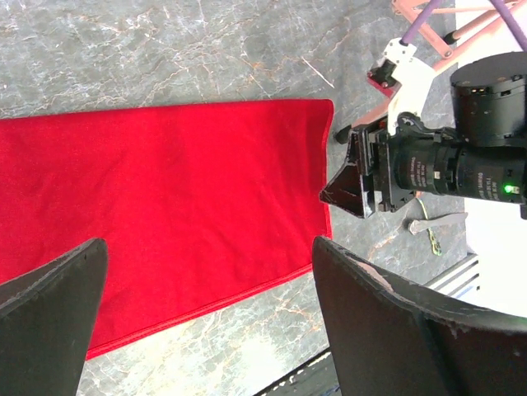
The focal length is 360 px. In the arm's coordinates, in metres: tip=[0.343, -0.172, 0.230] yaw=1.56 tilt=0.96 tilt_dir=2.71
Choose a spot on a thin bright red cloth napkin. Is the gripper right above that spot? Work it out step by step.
Thin bright red cloth napkin: pixel (188, 181)
Where the gripper would land: (95, 212)
Error right in the image ~ 0.098 m
Error up in the image ~ 0.028 m
Image right, in the arm's axes = (cos(yaw), sin(yaw)) = (cos(1.56), sin(1.56)) = (0.011, 1.000)
Image up, in the arm's axes = (-sin(yaw), cos(yaw)) = (-1.000, 0.011)
Move = error right * image right + error up * image up = 0.098 * (0.011, 1.000) + 0.028 * (-1.000, 0.011) = (-0.027, 0.098) m
Goal = tip + move = (0.343, -0.172) + (-0.027, 0.098) = (0.316, -0.074) m
Length of the move = sqrt((-0.027)**2 + 0.098**2) = 0.102 m
Lined up (within 0.02 m)? 0.102 >= 0.02, so no
